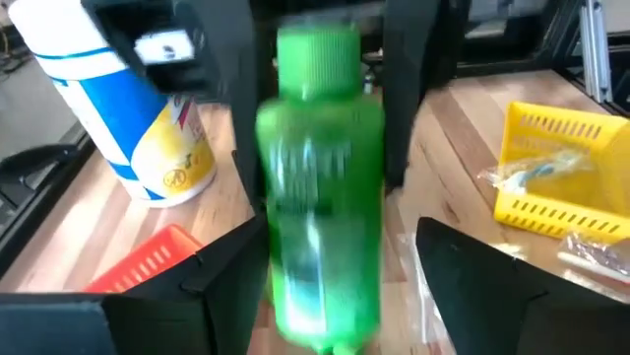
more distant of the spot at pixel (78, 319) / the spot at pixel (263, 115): the spot at pixel (263, 115)
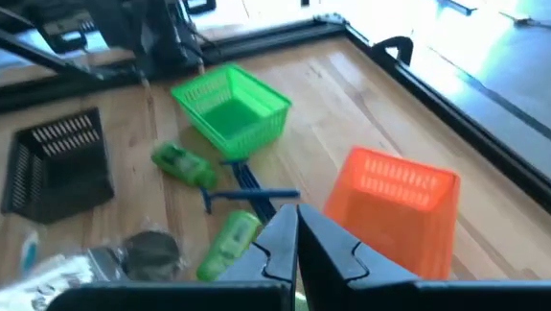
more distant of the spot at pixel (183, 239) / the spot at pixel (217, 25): the spot at pixel (217, 25)
